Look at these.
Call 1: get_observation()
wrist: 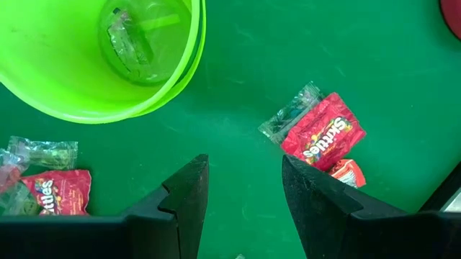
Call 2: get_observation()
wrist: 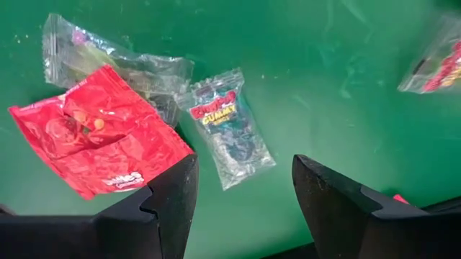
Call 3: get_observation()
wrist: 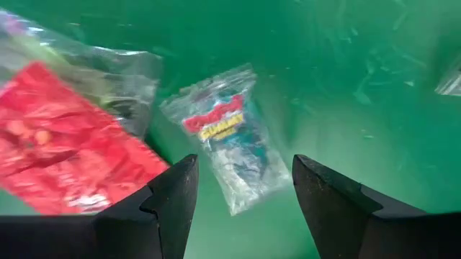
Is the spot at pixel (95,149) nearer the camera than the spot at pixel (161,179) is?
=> No.
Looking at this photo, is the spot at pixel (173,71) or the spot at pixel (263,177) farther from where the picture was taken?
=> The spot at pixel (263,177).
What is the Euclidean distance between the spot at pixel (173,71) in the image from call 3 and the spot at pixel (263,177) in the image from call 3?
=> Around 6.9 cm.
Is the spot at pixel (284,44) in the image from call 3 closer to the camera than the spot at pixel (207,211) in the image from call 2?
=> Yes.
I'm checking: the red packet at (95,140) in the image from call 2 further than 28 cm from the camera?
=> No.
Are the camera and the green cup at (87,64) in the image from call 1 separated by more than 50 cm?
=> No.
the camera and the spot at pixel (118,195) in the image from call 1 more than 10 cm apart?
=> Yes.
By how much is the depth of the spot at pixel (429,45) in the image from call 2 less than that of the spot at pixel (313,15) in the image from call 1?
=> 13.1 cm.
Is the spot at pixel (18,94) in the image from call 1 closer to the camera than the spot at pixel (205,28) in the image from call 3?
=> No.
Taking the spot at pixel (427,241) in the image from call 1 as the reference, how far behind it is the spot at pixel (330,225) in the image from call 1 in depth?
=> Around 2.8 cm.
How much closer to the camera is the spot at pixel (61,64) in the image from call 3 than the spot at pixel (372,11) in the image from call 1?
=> 15.0 cm.
